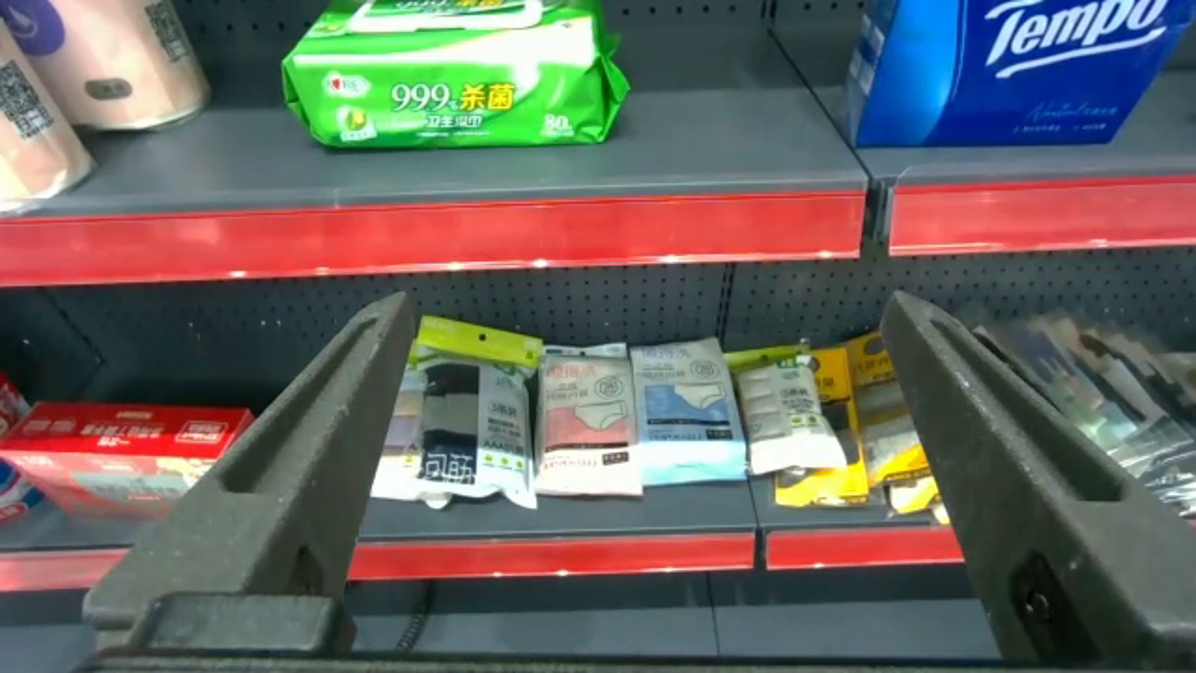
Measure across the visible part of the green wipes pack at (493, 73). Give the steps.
Real span: about 20.3 cm
Opposite edges: (283, 73), (623, 73)
Span in pixels = 623 - 283 = 340 px
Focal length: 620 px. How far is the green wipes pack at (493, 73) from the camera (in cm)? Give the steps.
Depth = focal length * real span / span in pixels = 620 * 20.3 / 340 = 37.0 cm
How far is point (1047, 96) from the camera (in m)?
0.36
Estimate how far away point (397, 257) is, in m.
0.36
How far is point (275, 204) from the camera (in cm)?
35.7
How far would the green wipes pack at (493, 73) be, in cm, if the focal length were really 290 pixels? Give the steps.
Depth = focal length * real span / span in pixels = 290 * 20.3 / 340 = 17.3 cm
